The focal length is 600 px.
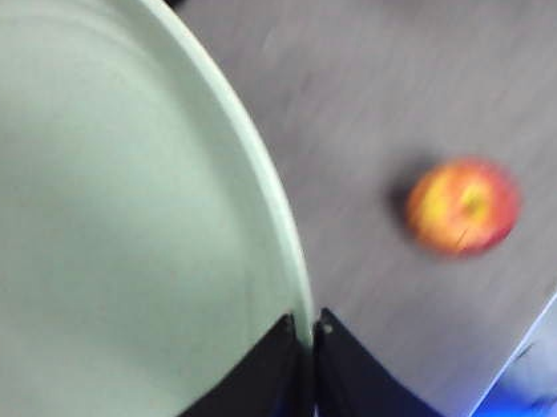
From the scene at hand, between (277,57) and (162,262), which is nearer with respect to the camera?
(162,262)

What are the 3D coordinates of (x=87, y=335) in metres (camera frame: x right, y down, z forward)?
(-0.055, 0.037, 0.179)

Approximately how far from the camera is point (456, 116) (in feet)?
1.654

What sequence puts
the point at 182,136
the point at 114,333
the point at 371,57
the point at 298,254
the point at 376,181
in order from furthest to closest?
the point at 371,57, the point at 376,181, the point at 114,333, the point at 182,136, the point at 298,254

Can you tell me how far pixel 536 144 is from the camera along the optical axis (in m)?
0.502

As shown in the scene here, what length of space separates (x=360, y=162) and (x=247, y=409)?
1.331 feet

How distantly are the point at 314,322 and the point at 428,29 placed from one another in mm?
463

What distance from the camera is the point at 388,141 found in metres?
0.491

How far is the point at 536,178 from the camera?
0.491 m

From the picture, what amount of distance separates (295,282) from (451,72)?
444 millimetres

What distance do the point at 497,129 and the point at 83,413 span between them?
421 millimetres

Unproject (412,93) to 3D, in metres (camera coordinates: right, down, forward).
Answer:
(0.114, -0.098, 0.508)

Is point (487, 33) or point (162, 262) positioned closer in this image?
point (162, 262)

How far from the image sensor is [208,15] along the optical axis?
51.0 centimetres

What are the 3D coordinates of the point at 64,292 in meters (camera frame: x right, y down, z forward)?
(-0.061, 0.024, 0.178)

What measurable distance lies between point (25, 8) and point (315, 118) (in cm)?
35.1

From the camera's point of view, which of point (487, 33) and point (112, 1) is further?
point (487, 33)

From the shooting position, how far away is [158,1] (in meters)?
0.123

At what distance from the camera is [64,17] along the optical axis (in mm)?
148

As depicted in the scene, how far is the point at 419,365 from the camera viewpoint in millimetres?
429

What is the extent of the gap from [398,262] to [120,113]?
1.111ft

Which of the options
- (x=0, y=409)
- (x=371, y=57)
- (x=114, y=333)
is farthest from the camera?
(x=371, y=57)

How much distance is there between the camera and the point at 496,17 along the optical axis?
0.540 meters
